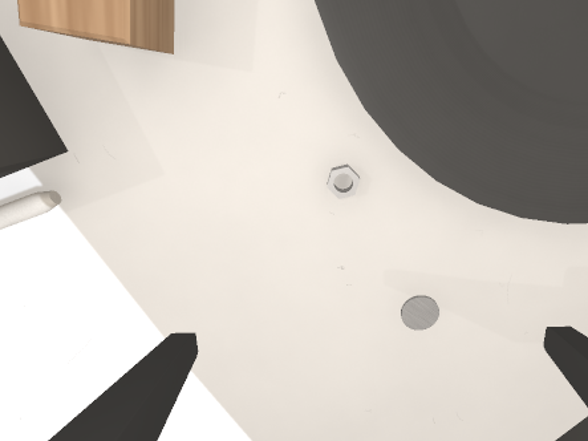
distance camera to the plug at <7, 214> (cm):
18.6
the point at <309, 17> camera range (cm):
15.8
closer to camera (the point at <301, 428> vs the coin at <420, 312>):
coin at <420, 312>
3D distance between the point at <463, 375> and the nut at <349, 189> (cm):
12.2
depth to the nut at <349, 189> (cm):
17.3
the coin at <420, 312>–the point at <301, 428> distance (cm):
9.7
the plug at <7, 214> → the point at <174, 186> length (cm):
7.0
